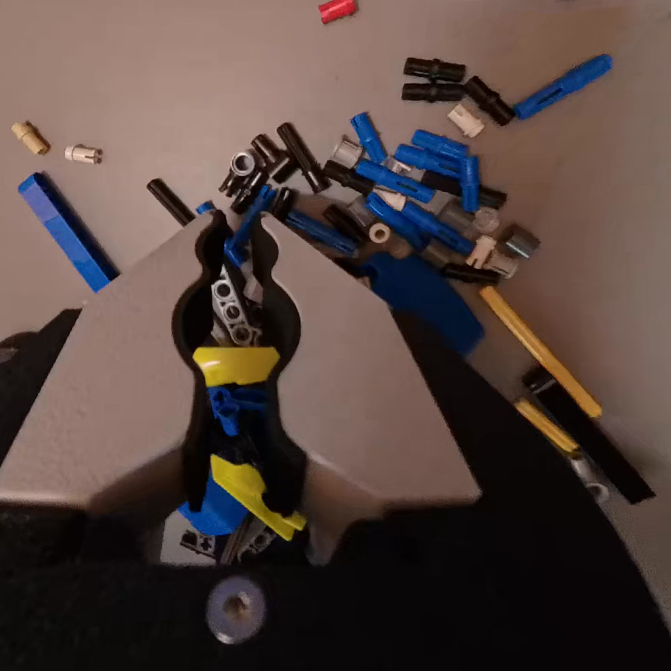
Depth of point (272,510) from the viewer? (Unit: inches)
6.6
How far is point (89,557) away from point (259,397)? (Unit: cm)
11.0
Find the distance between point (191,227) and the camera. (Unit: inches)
4.5
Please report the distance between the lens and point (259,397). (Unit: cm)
16.7
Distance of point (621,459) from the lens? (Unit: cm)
18.5
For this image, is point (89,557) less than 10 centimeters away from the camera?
yes
